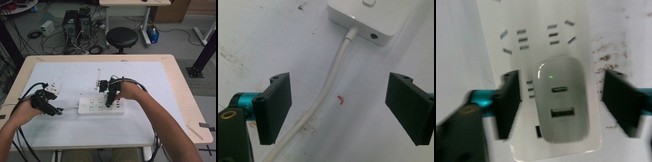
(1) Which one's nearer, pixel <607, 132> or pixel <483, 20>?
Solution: pixel <483, 20>
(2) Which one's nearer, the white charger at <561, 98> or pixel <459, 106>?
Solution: the white charger at <561, 98>
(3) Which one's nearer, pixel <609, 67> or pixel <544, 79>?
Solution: pixel <544, 79>
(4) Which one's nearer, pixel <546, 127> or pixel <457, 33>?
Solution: pixel <546, 127>
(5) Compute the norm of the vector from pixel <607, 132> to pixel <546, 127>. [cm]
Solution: 8 cm
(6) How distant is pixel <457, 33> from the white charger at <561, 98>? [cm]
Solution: 12 cm
